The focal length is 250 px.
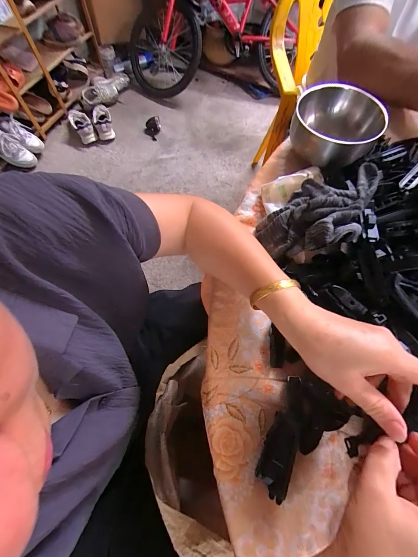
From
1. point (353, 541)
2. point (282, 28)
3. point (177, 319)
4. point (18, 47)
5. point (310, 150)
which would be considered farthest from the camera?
point (18, 47)

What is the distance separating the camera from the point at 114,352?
310 millimetres

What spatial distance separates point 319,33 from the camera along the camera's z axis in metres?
1.014

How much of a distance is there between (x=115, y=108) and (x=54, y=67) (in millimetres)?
288

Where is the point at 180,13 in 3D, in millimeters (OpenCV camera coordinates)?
(-136, -1245, 1167)

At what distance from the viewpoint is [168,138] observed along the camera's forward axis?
1.398 metres

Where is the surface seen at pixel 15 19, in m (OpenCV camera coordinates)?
(-0.705, -0.947, 0.906)

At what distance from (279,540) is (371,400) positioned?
0.572ft

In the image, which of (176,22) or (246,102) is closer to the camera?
(176,22)

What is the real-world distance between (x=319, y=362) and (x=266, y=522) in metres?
0.178

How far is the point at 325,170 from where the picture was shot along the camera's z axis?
38.1 centimetres

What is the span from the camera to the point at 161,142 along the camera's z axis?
1365 millimetres

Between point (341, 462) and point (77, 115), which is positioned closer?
point (341, 462)

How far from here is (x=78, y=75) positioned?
1.224 m

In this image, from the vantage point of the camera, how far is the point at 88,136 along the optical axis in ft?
4.082

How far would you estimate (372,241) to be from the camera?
29.8cm

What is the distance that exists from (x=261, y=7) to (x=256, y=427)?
2113 millimetres

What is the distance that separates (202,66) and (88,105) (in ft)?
2.425

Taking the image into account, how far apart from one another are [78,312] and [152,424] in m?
0.327

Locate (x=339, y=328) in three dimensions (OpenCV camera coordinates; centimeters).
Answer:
(11.2, 4.3, 21.3)

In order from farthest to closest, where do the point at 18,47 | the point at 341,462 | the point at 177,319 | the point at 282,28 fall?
the point at 18,47, the point at 282,28, the point at 177,319, the point at 341,462

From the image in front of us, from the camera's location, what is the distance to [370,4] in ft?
1.599

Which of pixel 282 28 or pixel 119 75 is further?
pixel 119 75
